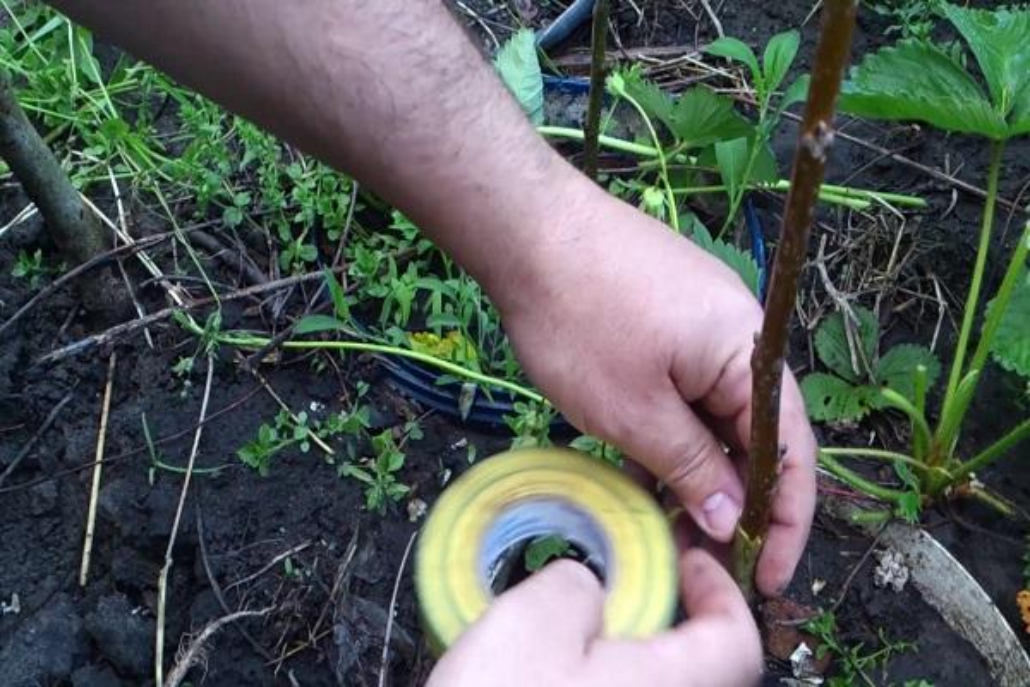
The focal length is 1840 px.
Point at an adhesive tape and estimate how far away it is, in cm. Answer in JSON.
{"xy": [533, 514], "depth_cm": 55.8}
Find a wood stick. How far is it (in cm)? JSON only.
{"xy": [96, 473], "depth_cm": 70.2}
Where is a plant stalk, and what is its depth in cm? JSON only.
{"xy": [975, 275], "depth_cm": 67.1}
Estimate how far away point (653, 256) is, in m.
0.572
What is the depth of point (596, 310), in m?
0.570
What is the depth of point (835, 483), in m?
0.687
